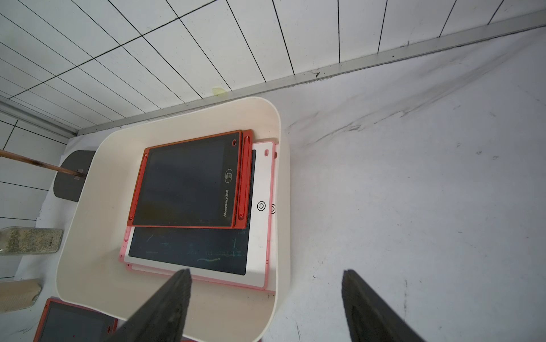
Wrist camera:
The TCP must translate sideways to align with the red tablet near x=192, y=188, by 0.124 meters to the left.
Along where the gripper points, the separation between its tips and the red tablet near x=192, y=188 is 0.207 meters.
